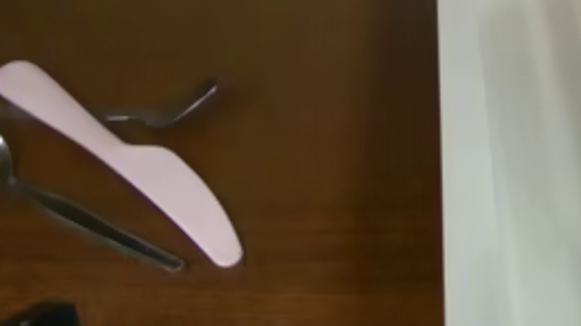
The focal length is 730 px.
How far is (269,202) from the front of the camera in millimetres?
314

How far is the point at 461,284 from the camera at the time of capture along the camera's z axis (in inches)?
8.33

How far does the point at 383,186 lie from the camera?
0.311 meters

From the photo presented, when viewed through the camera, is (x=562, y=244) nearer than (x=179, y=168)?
Yes

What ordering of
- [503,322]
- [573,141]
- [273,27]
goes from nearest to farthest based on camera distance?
[503,322] < [573,141] < [273,27]

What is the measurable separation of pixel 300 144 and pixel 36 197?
0.368 feet

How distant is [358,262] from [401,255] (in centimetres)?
1.7

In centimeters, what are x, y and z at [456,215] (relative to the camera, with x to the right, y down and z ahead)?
(5.3, 1.7, 22.9)

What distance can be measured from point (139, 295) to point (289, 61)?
0.143 metres

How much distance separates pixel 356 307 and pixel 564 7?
0.722 ft

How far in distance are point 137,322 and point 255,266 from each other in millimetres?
45

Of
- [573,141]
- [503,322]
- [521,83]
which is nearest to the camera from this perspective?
[503,322]

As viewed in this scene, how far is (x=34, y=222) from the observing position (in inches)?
12.86

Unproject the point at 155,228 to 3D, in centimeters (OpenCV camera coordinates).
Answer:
(-5.2, 2.6, 31.4)

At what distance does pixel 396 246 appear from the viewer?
0.288m

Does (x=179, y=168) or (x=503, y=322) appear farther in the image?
(x=179, y=168)

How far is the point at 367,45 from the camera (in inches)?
14.94

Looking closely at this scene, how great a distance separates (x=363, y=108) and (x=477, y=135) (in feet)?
0.330

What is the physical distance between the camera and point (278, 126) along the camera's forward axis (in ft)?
1.136

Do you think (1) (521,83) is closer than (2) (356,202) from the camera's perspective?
No

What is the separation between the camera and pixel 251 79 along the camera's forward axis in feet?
1.224

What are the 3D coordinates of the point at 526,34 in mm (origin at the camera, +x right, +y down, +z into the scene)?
(130, -70, 382)

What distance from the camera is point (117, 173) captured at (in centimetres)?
33.8
